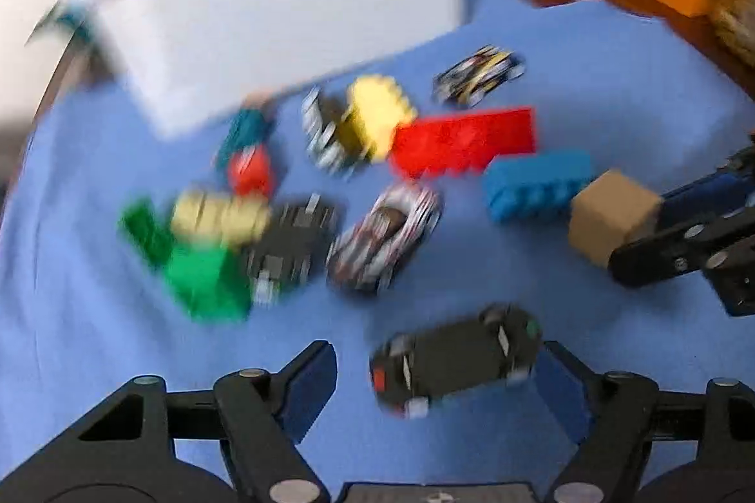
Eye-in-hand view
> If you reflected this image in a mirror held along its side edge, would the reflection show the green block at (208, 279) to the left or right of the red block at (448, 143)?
right
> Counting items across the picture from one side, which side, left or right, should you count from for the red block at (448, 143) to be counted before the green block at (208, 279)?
right
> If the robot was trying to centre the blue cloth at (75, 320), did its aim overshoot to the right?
yes
